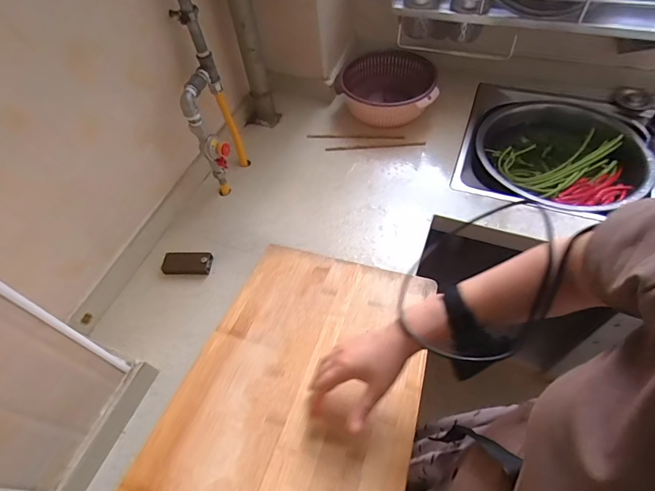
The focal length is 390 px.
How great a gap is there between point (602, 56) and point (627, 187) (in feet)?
1.085

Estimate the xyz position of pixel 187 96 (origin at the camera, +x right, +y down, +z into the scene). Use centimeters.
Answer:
(-26.4, -28.1, 73.7)

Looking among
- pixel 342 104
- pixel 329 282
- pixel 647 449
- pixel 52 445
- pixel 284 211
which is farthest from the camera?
pixel 342 104

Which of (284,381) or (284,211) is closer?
(284,381)

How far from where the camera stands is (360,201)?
84.5cm

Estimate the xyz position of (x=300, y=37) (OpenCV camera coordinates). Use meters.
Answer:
(-0.063, -0.494, 0.931)

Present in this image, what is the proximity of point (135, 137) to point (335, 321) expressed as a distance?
50.8cm

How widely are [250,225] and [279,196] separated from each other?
9.5 cm

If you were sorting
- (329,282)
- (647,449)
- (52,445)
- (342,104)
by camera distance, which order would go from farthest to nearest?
(342,104), (329,282), (52,445), (647,449)

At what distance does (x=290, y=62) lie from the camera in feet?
3.197

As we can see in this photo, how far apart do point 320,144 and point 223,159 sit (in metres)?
0.253

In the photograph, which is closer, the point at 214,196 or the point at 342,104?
the point at 214,196

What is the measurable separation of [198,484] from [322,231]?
483mm

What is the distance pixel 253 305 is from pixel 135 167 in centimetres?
36.3

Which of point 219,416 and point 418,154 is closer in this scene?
point 219,416

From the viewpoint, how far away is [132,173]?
750mm

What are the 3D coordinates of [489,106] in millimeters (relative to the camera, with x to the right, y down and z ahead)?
(422, -363, 1027)

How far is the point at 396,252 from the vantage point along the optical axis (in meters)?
0.758

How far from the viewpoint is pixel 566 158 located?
95.0cm

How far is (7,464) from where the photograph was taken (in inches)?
17.90

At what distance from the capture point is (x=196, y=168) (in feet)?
2.828

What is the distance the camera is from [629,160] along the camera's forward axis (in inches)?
36.72

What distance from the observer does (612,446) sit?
0.688 ft
